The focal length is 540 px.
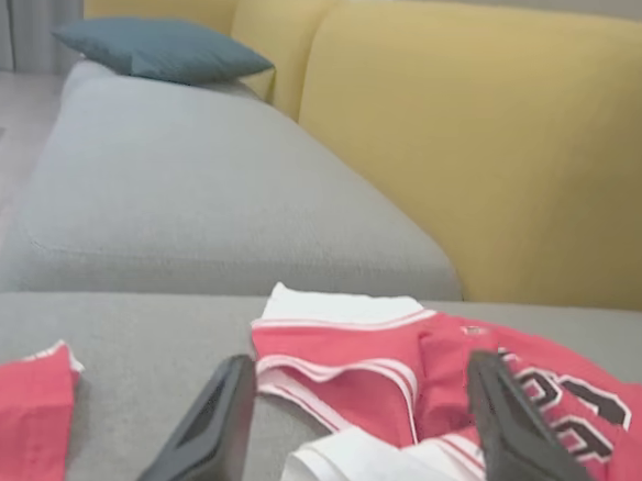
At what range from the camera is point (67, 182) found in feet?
2.28

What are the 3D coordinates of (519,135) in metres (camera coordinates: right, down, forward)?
(0.263, -0.138, 0.723)

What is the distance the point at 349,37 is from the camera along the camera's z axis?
1.34 meters

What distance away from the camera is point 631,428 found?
10.64 inches

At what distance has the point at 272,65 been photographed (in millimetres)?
1846

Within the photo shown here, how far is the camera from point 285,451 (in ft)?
0.89

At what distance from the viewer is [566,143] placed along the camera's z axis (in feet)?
2.16

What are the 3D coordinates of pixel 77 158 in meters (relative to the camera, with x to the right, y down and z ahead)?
(-0.334, -0.110, 0.785)

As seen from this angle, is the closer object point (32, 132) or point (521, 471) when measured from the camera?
point (521, 471)

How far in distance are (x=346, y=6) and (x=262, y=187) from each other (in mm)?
913

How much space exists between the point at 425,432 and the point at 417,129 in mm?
773

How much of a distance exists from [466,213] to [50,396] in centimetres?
66.5

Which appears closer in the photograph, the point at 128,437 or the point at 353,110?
the point at 128,437

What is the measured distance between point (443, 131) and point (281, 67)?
1.03m

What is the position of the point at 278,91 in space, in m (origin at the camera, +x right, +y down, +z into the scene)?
(-0.131, -0.468, 1.818)

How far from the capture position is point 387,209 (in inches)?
35.16

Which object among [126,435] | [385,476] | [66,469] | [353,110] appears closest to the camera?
[385,476]

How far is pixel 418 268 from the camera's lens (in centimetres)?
71.9

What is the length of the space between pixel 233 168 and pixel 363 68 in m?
0.54

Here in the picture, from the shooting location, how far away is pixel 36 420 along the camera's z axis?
0.796 feet

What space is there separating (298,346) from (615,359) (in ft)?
0.97

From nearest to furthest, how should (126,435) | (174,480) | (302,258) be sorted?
1. (174,480)
2. (126,435)
3. (302,258)

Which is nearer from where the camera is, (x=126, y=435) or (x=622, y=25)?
(x=126, y=435)
